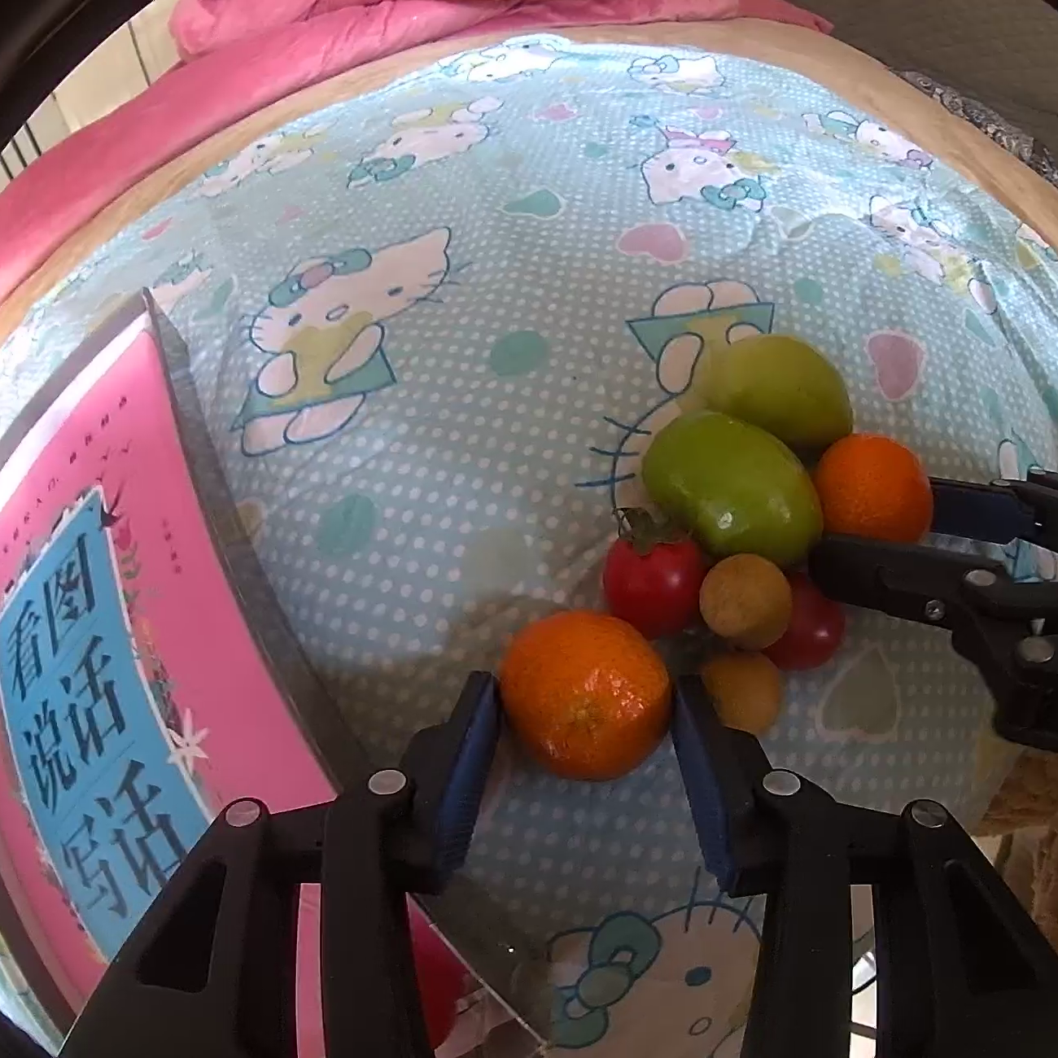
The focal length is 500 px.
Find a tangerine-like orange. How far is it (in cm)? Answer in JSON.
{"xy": [584, 684], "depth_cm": 10.2}
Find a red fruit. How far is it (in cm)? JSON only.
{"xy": [815, 633], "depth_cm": 12.4}
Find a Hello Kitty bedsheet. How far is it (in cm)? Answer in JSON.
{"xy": [444, 303], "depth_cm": 17.1}
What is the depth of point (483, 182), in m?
0.203
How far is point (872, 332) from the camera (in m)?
0.178
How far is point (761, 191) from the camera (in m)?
0.212
